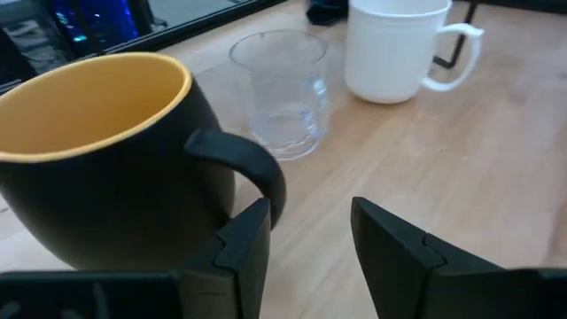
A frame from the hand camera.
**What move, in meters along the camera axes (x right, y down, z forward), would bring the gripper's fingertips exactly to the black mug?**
(-0.071, -0.021, -0.004)

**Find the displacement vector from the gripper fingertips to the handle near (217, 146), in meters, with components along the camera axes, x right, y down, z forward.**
(-0.039, -0.026, 0.013)

